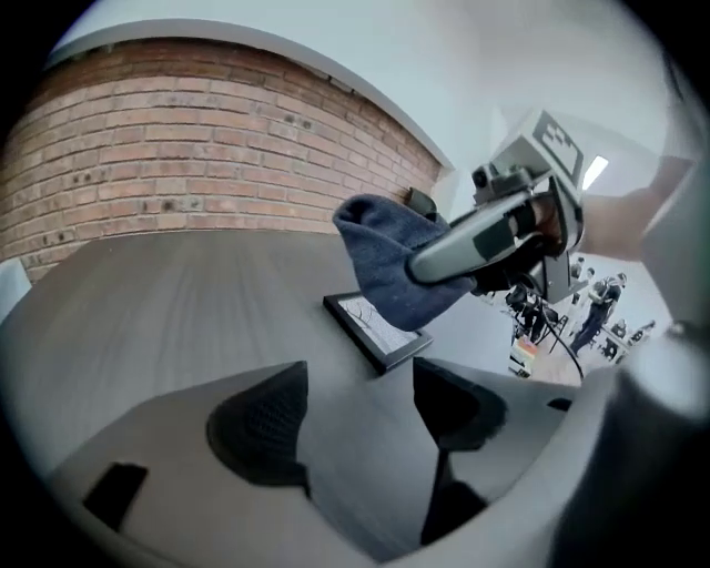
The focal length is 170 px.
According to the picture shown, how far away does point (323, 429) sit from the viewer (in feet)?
0.354

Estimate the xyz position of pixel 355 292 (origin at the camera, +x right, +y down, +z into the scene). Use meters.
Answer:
(-0.004, 0.022, 0.313)

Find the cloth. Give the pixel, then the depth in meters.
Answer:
(389, 261), 0.119 meters

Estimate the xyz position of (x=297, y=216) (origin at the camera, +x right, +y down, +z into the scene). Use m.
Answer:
(-0.252, -0.268, 0.658)

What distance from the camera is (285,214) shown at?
2.035 feet

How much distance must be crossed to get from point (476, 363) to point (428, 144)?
44.80 inches

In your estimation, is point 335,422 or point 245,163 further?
point 245,163

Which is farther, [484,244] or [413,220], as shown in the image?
[413,220]

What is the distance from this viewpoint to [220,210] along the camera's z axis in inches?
18.06

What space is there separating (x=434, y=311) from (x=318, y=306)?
0.187 meters

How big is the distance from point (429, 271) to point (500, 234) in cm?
5.4

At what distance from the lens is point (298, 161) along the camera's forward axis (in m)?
0.549

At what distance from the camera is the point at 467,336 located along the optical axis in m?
0.282

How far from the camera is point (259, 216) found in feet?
1.834

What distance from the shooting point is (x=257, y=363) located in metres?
0.145

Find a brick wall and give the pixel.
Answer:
(189,144)

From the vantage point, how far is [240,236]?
0.467m

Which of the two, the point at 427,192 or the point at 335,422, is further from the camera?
the point at 427,192

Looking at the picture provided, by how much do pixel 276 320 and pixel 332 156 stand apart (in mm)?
711
